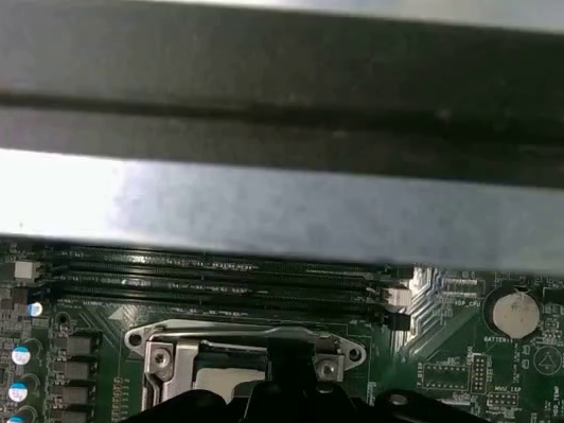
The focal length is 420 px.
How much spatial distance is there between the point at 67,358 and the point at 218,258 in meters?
0.077

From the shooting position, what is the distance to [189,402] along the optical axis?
0.339 feet

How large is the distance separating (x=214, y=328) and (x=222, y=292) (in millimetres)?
15

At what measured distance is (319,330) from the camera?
0.180 metres

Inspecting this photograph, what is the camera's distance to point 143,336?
177 millimetres

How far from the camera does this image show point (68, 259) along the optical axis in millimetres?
173

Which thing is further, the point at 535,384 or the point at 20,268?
the point at 535,384

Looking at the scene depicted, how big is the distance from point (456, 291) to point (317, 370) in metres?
0.069

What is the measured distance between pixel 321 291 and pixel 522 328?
0.086 metres

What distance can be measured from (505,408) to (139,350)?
0.524 feet

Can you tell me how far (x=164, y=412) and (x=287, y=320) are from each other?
8.5cm

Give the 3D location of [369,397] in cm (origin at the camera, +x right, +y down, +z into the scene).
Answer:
(3.7, 8.0, 18.4)

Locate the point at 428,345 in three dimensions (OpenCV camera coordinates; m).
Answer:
(0.063, 0.058, 0.185)

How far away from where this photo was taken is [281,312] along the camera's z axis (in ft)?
0.591

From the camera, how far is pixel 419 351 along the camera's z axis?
18.5 cm

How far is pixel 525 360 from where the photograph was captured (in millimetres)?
188

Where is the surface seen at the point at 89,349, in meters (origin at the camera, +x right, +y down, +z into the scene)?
(-0.079, 0.057, 0.170)

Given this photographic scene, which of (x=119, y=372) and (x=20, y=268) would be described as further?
(x=119, y=372)

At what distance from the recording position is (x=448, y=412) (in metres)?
0.103

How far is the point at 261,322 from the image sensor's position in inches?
7.06
